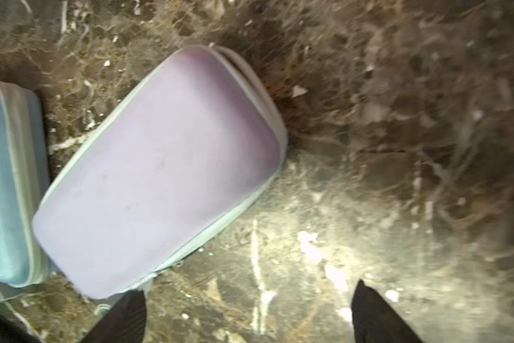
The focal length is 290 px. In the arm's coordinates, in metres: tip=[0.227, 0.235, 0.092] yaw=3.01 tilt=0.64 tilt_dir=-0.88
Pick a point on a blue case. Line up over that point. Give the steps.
Blue case: pixel (0, 112)
Going straight down, the gripper lands at: (317, 224)
Offset right in the image: about -0.258 m
Offset up in the image: about 0.062 m
Image right, in the arm's axes = (cos(yaw), sin(yaw)) = (cos(3.01), sin(3.01)) = (-0.991, 0.131)
Image up, in the arm's axes = (-sin(yaw), cos(yaw)) = (-0.131, -0.991)
Move = offset right * image right + offset up * image up = -0.258 * (-0.991, 0.131) + 0.062 * (-0.131, -0.991) = (0.248, -0.095) m
Target = tip + move = (0.227, 0.235) + (0.248, -0.095) = (0.475, 0.140) m
Distance to move = sqrt(0.248^2 + (-0.095)^2) = 0.266 m
Lined up before the move (within 0.02 m)? 0.266 >= 0.02, so no
